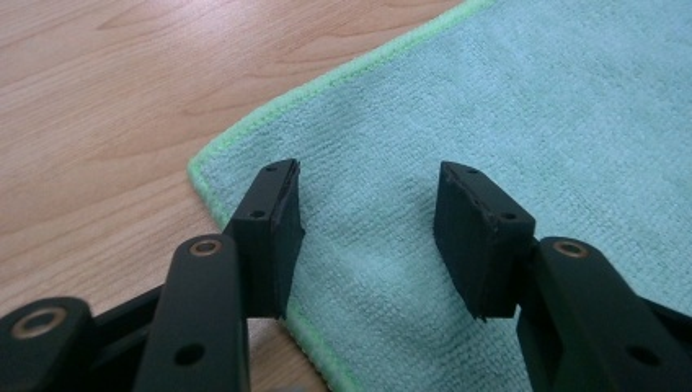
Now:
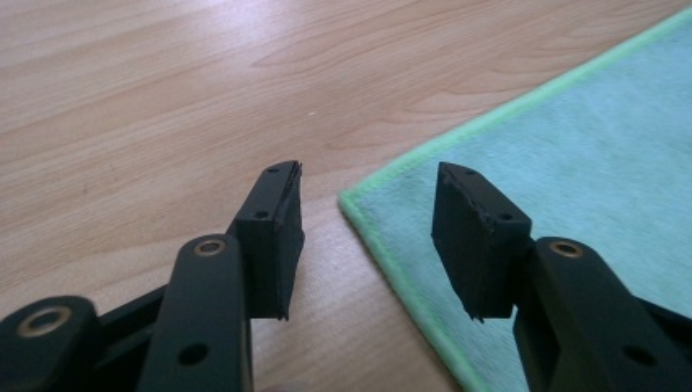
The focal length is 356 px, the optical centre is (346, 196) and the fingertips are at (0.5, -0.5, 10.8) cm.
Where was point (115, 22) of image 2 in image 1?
out of view
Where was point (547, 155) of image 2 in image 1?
[443, 95]
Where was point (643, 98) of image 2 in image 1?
[559, 20]
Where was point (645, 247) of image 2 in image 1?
[549, 193]
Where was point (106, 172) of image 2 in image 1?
out of view
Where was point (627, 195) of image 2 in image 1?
[536, 133]
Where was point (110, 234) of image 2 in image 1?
out of view
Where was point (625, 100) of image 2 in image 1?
[539, 24]
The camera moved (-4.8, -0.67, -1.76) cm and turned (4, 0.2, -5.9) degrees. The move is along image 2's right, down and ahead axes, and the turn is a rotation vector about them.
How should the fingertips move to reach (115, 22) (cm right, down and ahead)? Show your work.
Same point in image 1: out of view, so can't triangulate
Depth ≈ 16.9 cm
Right of the camera ≈ -11.1 cm
Down from the camera ≈ -8.4 cm
From the fingertips = (right, down, depth) − fingertips = (-11.1, -8.4, 16.9) − (0.5, -0.5, 10.8) = (-11.6, -7.9, 6.1) cm
Between the fingers? no
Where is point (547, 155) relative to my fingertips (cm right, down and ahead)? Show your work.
Same point in image 1: (443, 95)
Lens distortion: small
Corrected for the turn = (443, 95) rotated by (-4, -0.2, 5.9) degrees = (449, 132)
Shift in x = 449 − 547 = -98 px
Pixels from centre = 449 − 346 = 103 px
Depth = (focal length × move right − pixels from centre × move ahead) ÷ shift = (356 × (-4.8) − 103 × (-1.76)) ÷ (-98) = (-1708.8 − (-181.28)) ÷ (-98) = -1527.52 ÷ (-98) = 15.6 cm
Right of the camera = (x − centre x) × depth ÷ focal length = (547 − 346) × 15.6 ÷ 356 = 8.8 cm
Down from the camera = (y − centre y) × depth ÷ focal length = (155 − 196) × 15.6 ÷ 356 = -1.8 cm
From the fingertips = (right, down, depth) − fingertips = (8.8, -1.8, 15.6) − (0.5, -0.5, 10.8) = (8.3, -1.3, 4.8) cm
Between the fingers? no
